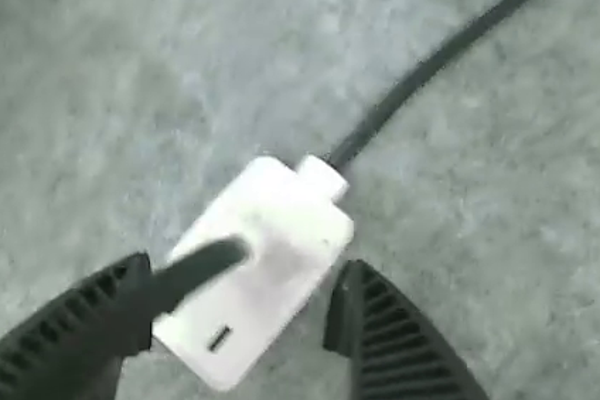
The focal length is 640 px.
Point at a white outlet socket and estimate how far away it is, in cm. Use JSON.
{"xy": [255, 263], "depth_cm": 14.6}
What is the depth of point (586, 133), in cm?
17.2
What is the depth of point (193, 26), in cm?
16.8
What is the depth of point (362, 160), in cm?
16.8
